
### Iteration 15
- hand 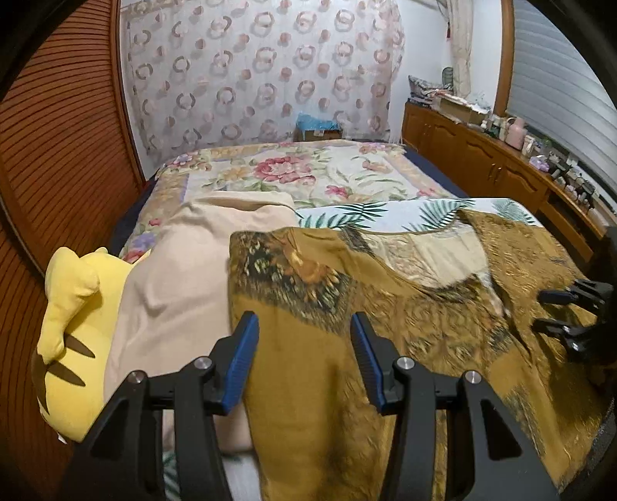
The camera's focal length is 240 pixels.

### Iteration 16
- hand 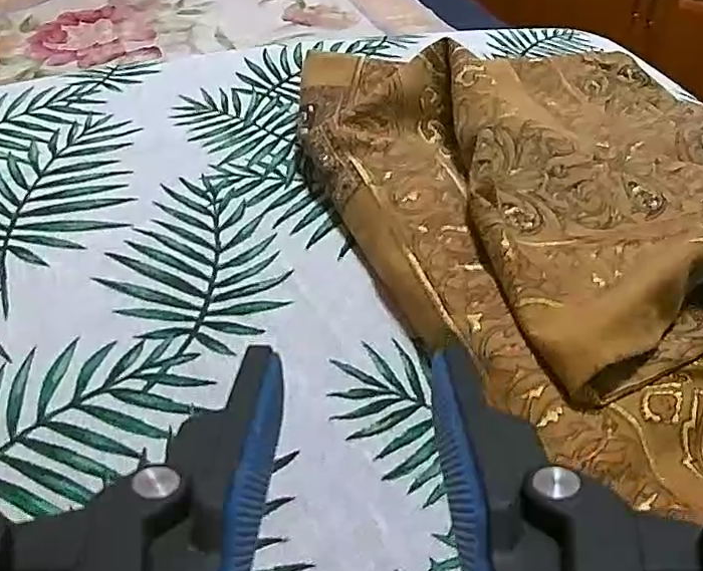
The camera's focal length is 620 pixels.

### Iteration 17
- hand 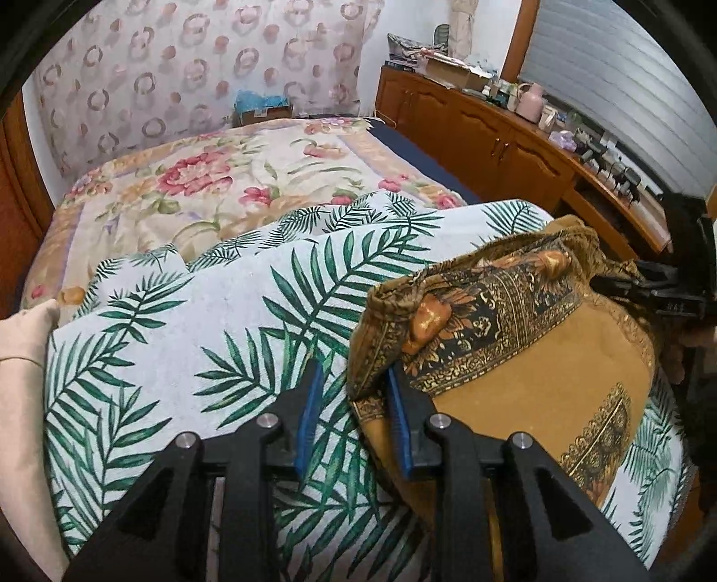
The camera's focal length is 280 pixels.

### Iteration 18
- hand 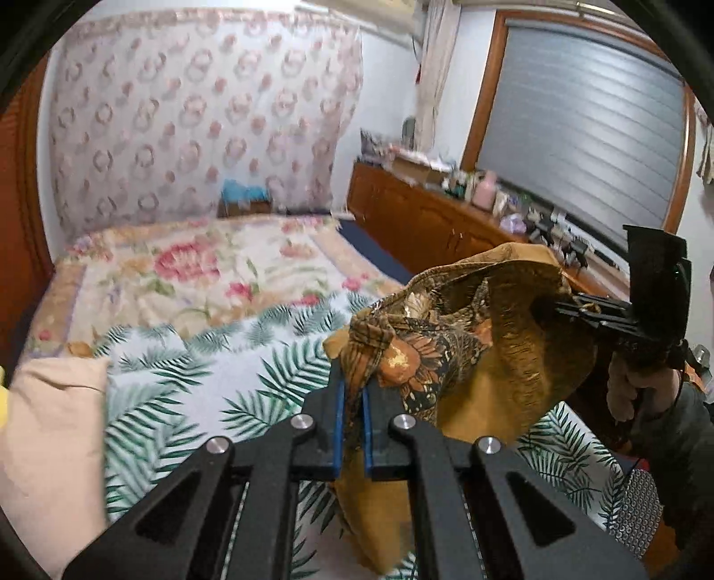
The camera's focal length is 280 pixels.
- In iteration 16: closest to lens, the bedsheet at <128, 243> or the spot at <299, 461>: The spot at <299, 461>
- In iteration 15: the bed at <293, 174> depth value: 38.7 in
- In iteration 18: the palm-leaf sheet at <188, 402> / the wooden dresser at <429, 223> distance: 62.4 in
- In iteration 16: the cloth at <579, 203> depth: 10.0 in
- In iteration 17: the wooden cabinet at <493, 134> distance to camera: 42.2 in
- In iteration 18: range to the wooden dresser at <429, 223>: 62.1 in
